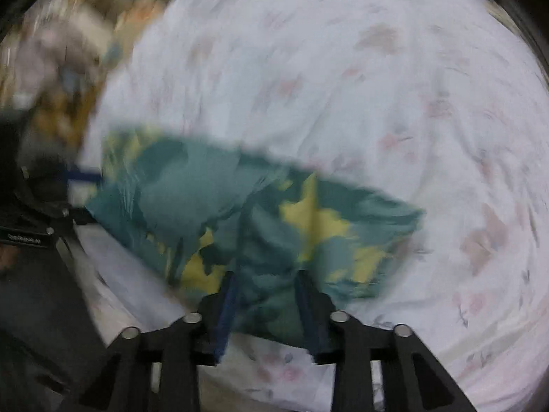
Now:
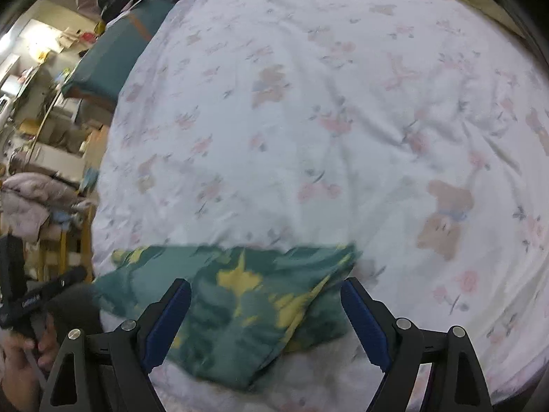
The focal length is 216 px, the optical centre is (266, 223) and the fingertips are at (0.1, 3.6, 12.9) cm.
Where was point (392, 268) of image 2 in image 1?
[438, 254]
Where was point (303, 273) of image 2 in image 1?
[384, 226]
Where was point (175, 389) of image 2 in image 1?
[132, 297]
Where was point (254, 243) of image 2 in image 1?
[316, 161]
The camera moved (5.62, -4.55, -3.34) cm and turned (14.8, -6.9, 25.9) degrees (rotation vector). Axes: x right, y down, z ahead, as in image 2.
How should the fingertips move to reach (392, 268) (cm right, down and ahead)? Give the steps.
Same point in image 1: (438, 254)
Lens distortion: too large to triangulate
Estimated depth ≈ 14.7 cm
Right of the camera ≈ 10.0 cm
Down from the camera ≈ 3.6 cm
From the fingertips = (right, down, depth) - fingertips = (10.0, 3.6, 14.7) - (0.1, 3.6, 12.9) = (9.9, 0.0, 1.8) cm
Would closing now pinch that exact spot? no
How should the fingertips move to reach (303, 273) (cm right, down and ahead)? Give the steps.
Same point in image 1: (384, 226)
Lens distortion: large, but it has little effect on this depth
With the camera's turn undone = (384, 226) rotated by (-14.8, 6.9, -25.9) degrees = (421, 220)
Shift in x = 421 - 303 = 118 px
Pixels from centre = 421 - 266 = 155 px
Depth = (focal length * move right - pixels from centre * move ahead) / shift = (216 * 5.62 - 155 * (-3.34)) / 118 = (1213.92 - (-517.7)) / 118 = 1731.62 / 118 = 14.7 cm
Right of the camera = (x - centre x) * depth / focal length = (303 - 266) * 14.7 / 216 = 2.5 cm
Down from the camera = (y - centre y) * depth / focal length = (273 - 223) * 14.7 / 216 = 3.4 cm
From the fingertips = (right, down, depth) - fingertips = (2.5, 3.4, 14.7) - (0.1, 3.6, 12.9) = (2.4, -0.2, 1.8) cm
Would closing now pinch that exact spot? no
